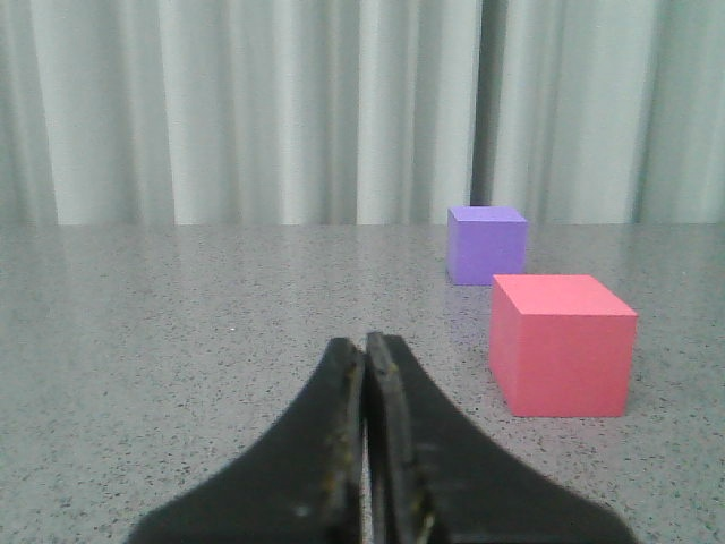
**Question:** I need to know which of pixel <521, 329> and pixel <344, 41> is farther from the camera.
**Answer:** Pixel <344, 41>, I'd say.

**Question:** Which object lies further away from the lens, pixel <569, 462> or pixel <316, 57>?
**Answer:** Looks like pixel <316, 57>.

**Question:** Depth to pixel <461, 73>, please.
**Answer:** The depth is 26.4 inches.

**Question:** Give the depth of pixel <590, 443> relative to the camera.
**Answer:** Roughly 11.0 inches from the viewpoint.

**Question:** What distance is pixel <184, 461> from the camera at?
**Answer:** That's 10.4 inches.

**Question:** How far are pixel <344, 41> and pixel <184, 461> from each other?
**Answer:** Estimated: 21.6 inches.

